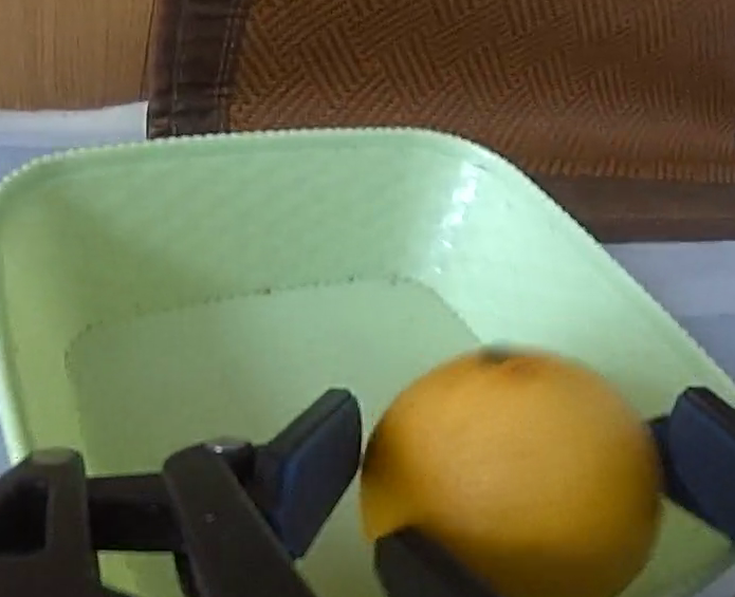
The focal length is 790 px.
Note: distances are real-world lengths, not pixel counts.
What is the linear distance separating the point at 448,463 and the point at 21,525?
0.271 feet

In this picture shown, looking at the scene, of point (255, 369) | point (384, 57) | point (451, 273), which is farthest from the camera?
point (384, 57)

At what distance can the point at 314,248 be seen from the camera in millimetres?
262

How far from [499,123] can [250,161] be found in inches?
7.27

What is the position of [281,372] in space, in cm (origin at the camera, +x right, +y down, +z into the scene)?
(-2.7, 2.3, 24.2)

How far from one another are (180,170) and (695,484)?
6.51 inches

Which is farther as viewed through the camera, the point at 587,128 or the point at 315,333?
the point at 587,128

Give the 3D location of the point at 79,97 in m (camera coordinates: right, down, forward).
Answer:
(-0.128, -0.083, 0.321)

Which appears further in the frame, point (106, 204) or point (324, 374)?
point (324, 374)

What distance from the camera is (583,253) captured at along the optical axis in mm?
235

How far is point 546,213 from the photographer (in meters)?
0.247

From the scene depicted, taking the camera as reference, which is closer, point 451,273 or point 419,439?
point 419,439

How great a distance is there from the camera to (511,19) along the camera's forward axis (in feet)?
1.117

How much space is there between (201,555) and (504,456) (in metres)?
0.076

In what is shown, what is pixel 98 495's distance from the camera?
0.101 m

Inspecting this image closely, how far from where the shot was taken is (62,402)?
0.193m

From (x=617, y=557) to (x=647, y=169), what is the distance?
1.019 ft

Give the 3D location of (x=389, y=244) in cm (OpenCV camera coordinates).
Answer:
(0.8, -1.9, 27.2)

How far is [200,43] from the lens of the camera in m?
0.310

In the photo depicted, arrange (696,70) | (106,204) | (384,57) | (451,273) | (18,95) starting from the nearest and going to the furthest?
(106,204) → (451,273) → (18,95) → (384,57) → (696,70)

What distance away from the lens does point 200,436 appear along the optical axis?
0.714 ft

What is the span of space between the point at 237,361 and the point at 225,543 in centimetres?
15.9

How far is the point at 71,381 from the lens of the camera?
0.711 ft
